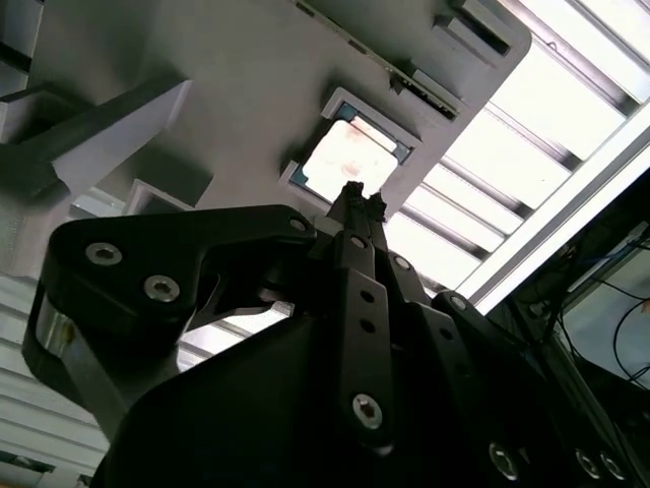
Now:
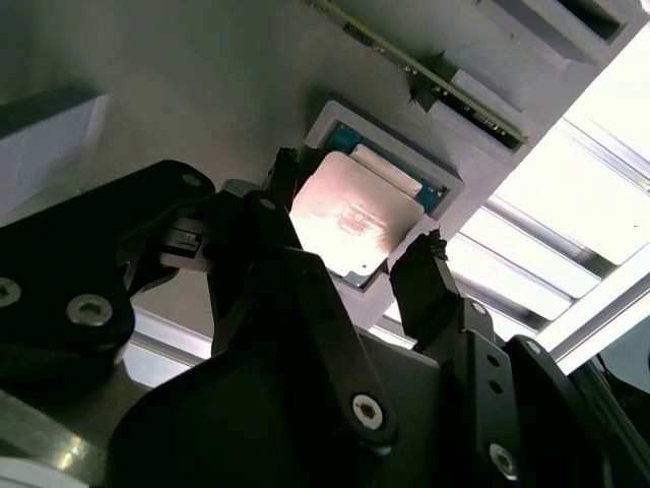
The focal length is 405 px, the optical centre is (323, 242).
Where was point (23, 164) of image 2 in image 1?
[151, 120]
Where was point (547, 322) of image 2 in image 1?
[488, 254]
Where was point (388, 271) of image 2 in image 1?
hidden
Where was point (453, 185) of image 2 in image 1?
[417, 145]
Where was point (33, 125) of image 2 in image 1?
[160, 96]
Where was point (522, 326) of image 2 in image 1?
[471, 257]
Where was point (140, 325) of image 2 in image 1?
hidden
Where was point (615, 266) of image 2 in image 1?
[533, 210]
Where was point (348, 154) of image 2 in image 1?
[349, 122]
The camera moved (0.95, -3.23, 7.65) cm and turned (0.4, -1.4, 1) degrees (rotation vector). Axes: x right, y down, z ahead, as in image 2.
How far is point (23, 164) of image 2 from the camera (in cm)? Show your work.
In image 1: (151, 120)
Lens distortion: small
Without the rotation = (151, 120) rotated by (-0.4, 1.4, -1) degrees = (161, 127)
Parallax in x = 161 - 23 = 138 px
Pixels from centre = 161 - 323 = -162 px
Depth = (focal length * move right - pixels from centre * move ahead) / parallax = (405 * 0.95 - (-162) * 7.65) / 138 = (384.75 - (-1239.3)) / 138 = 1624.05 / 138 = 11.8 cm
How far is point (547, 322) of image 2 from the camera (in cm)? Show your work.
In image 1: (488, 254)
Lens distortion: small
Without the rotation = (488, 254) rotated by (-0.4, 1.4, -1) degrees = (500, 254)
Parallax in y = 254 - 322 = -68 px
Pixels from centre = 254 - 242 = 12 px
Depth = (focal length * move down - pixels from centre * move ahead) / parallax = (405 * (-3.23) - 12 * 7.65) / (-68) = (-1308.15 - 91.8) / (-68) = -1399.95 / (-68) = 20.6 cm
